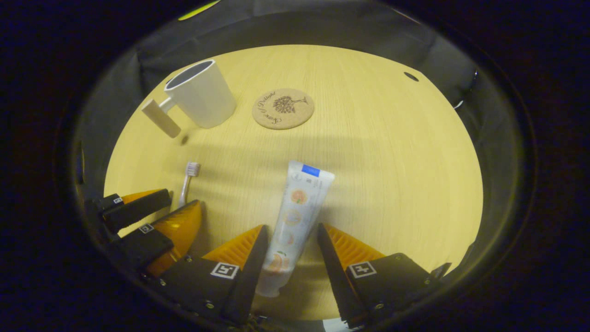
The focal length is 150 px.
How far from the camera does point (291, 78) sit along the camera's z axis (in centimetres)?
23.1

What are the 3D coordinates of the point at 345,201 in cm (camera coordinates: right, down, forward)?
(5.5, 3.9, 15.2)

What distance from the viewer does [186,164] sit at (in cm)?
17.8

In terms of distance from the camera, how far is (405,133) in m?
0.178

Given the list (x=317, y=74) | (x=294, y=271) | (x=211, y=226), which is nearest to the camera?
(x=294, y=271)

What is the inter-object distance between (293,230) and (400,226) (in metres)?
0.132

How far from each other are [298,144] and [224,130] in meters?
0.113

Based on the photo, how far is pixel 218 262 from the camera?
0.066 metres

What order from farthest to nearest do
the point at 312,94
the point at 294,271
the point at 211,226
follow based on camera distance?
the point at 312,94 > the point at 211,226 > the point at 294,271

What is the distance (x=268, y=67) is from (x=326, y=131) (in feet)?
0.802

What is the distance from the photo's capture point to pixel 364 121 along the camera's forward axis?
0.614 feet

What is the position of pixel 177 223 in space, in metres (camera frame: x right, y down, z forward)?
(-0.113, 0.058, 0.098)

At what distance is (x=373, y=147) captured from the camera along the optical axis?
172mm

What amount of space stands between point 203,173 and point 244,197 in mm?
73

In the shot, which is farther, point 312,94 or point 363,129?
point 312,94

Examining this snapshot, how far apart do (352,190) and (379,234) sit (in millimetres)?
69

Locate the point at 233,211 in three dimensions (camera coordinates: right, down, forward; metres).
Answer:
(-0.071, 0.055, 0.154)

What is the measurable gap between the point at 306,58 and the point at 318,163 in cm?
32.0

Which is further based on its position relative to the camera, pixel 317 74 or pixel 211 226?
pixel 317 74

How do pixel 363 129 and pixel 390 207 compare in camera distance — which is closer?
pixel 390 207

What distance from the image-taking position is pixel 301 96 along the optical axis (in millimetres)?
201

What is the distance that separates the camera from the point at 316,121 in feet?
0.620

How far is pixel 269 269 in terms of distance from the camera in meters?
0.109
